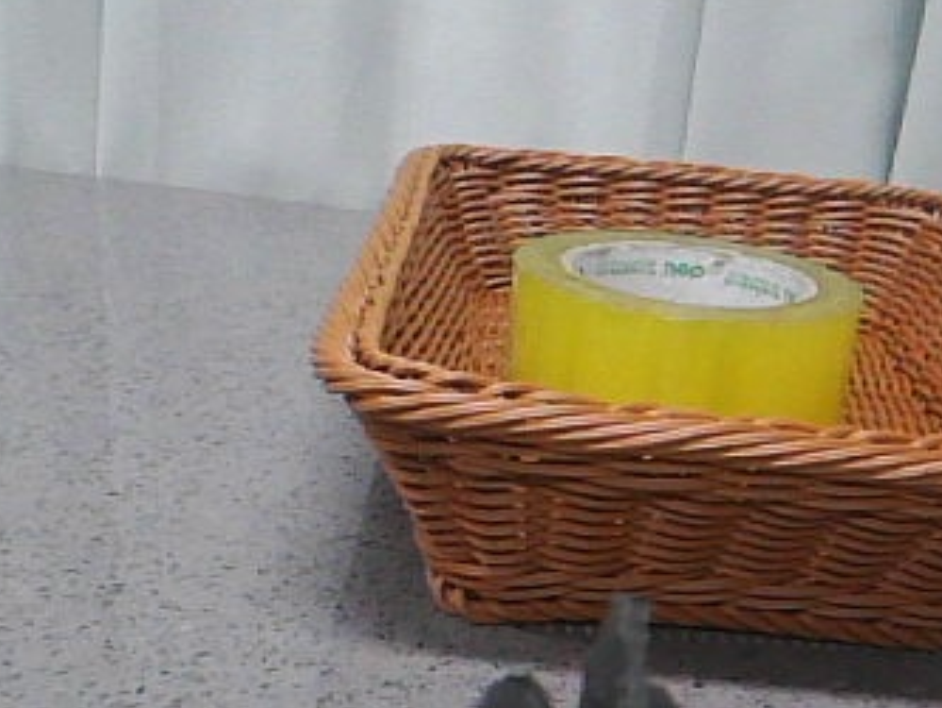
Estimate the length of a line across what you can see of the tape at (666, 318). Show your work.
True size ~ 10.3 cm
Edge pixels: (514, 301), (853, 344)
Size in pixels = sqrt((853 - 514)**2 + (344 - 301)**2) = 342 px
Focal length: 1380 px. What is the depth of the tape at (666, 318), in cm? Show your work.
Depth = focal length * true size / size in pixels = 1380 * 10.3 / 342 = 41.6 cm
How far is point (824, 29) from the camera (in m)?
0.74
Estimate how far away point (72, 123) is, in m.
0.75
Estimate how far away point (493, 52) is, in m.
0.75
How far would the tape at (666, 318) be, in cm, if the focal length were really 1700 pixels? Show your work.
Depth = focal length * true size / size in pixels = 1700 * 10.3 / 342 = 51.2 cm
